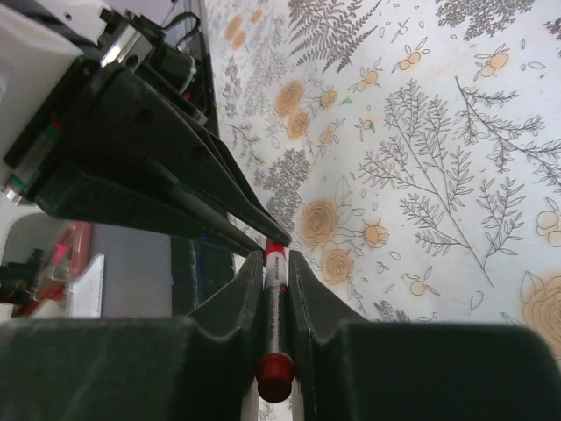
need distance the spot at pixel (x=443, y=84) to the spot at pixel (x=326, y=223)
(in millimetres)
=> about 129 millimetres
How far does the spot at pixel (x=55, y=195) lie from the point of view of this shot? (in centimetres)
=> about 12.3 centimetres
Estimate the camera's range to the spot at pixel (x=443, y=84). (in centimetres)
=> about 23.4 centimetres
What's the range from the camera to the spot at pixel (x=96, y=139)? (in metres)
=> about 0.132 metres
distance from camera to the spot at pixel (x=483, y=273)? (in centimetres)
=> about 18.9 centimetres
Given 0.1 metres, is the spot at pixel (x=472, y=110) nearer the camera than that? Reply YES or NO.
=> NO
